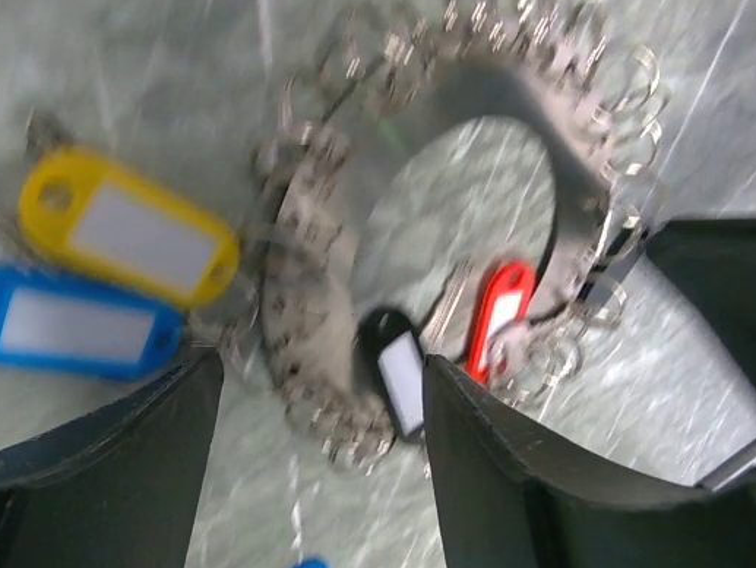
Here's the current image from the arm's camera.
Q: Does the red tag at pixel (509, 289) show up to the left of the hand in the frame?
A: no
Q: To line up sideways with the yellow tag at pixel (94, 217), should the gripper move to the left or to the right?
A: left
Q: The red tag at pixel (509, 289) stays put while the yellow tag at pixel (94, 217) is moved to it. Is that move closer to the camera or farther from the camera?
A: farther
